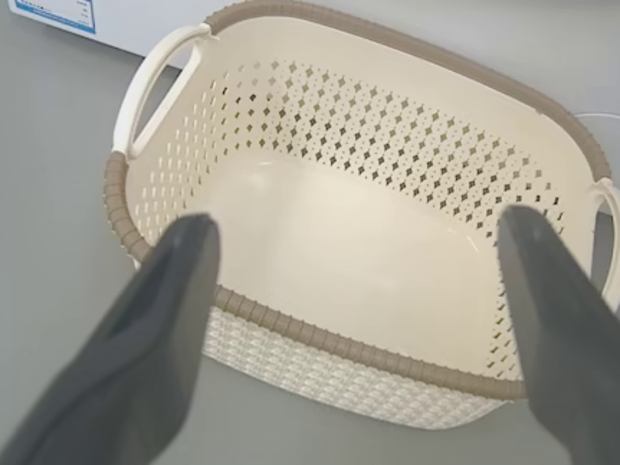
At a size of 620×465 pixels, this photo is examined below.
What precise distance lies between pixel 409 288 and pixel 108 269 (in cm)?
20.7

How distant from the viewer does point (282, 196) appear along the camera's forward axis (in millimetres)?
532

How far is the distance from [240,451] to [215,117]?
0.684 feet

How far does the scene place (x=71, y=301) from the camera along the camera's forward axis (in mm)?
470

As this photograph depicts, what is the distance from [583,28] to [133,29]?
12.66 inches

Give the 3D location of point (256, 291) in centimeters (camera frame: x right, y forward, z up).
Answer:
(-3.4, 49.2, -4.0)

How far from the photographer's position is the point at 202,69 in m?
0.429

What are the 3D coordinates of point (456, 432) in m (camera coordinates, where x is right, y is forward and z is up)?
(0.095, 0.468, -0.128)

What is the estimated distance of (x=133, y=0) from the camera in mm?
491

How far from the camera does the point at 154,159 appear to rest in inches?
16.15

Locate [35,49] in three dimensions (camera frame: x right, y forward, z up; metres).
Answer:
(-0.215, 0.553, 0.142)

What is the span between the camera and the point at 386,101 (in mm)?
484

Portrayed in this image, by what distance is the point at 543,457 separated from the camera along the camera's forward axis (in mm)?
469

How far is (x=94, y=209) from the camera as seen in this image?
50.3 centimetres

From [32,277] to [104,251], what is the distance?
46mm

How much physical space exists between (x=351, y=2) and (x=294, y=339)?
0.730ft

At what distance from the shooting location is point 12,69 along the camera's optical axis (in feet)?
1.774

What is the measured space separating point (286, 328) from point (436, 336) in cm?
19.4
